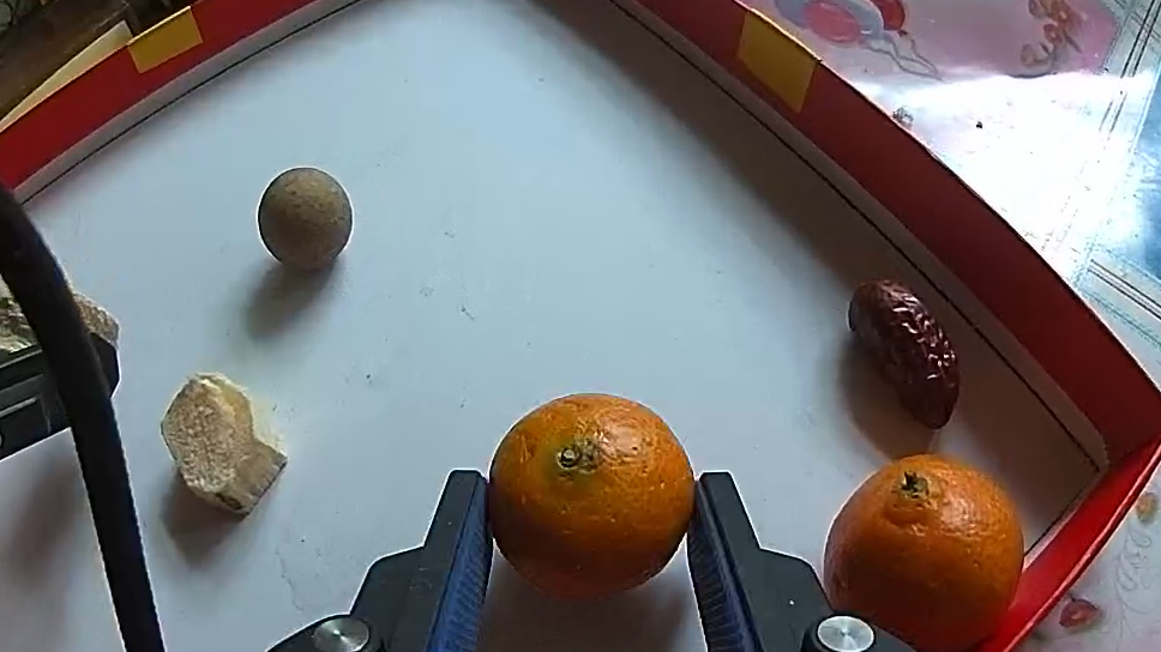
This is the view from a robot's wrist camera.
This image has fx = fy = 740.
**Flicking between left and right images of a stereo camera here, which would appear to jump less: the orange near (591, 493) or the brown round fruit near (306, 217)?**
the brown round fruit

**If the orange near (591, 493) were in the middle of the frame, which direction, left or right, would the camera turn to put the dried red date there instead?**
right

**Dragging a cursor across the photo from the left edge to the right edge, which would it pass first, the orange near (591, 493) or the dried red date?**
the orange

